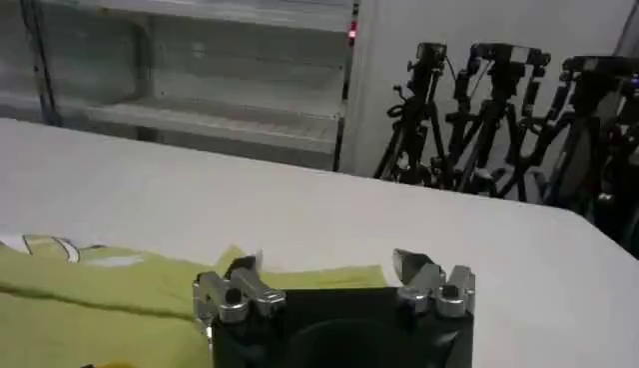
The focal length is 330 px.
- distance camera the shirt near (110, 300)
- 27.4 centimeters
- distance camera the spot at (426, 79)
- 106.7 centimeters
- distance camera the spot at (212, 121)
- 119.6 centimeters
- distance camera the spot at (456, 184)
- 117.2 centimeters
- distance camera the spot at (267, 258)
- 35.5 centimeters
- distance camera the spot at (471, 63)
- 103.9 centimeters
